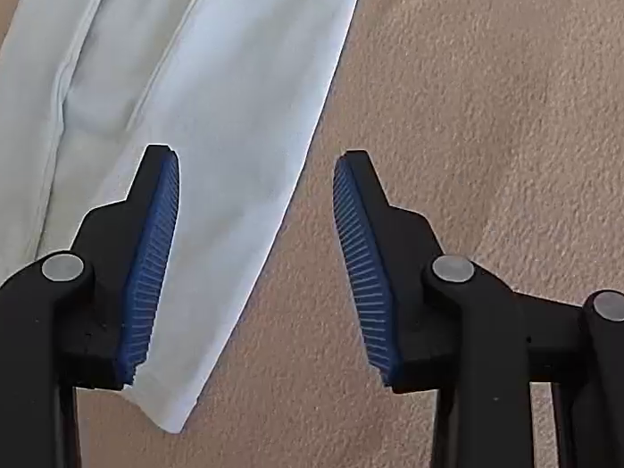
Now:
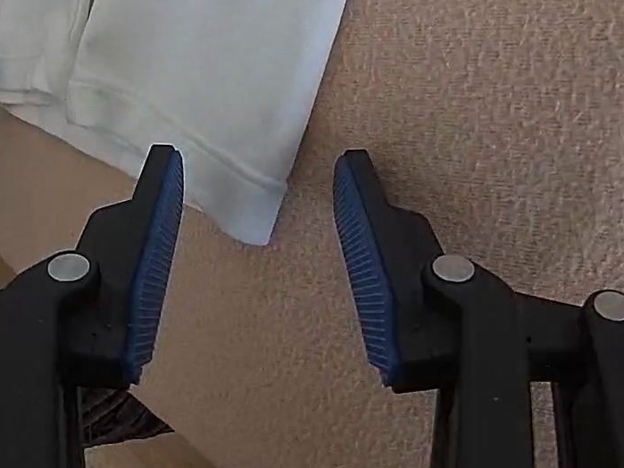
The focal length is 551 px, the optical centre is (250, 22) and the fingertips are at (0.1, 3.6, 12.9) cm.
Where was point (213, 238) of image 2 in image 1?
[140, 420]
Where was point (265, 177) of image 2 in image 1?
[186, 384]
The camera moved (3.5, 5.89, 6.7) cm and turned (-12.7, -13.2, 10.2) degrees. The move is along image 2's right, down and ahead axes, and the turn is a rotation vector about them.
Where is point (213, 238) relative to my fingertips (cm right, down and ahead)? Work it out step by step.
Match in image 1: (140, 420)
Lens distortion: too large to triangulate
Depth by eye ≈ 14.1 cm
Right of the camera ≈ -1.0 cm
Down from the camera ≈ 5.8 cm
Offset = (right, down, depth) - fingertips = (-1.0, 5.8, 14.1) - (0.1, 3.6, 12.9) = (-1.1, 2.2, 1.2) cm
Would closing now pinch that exact spot? no
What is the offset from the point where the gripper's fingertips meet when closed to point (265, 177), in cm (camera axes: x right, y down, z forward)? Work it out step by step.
Match in image 1: (186, 384)
Lens distortion: large, but it has little effect on this depth
With the camera's turn undone = (186, 384) rotated by (12.7, 13.2, -10.2) degrees = (362, 227)
Shift in x = 362 - 265 = 97 px
Pixels from centre = 362 - 250 = 112 px
Depth = (focal length × move right - pixels from centre × move ahead) / shift = (551 × 3.5 - 112 × 6.7) / 97 = (1928.5 - 750.4) / 97 = 1178.1 / 97 = 12.1 cm
Right of the camera = (x - centre x) × depth / focal length = (265 - 250) × 12.1 / 551 = 0.3 cm
Down from the camera = (y - centre y) × depth / focal length = (177 - 22) × 12.1 / 551 = 3.4 cm
Offset = (right, down, depth) - fingertips = (0.3, 3.4, 12.1) - (0.1, 3.6, 12.9) = (0.2, -0.2, -0.8) cm
Would closing now pinch that exact spot? yes
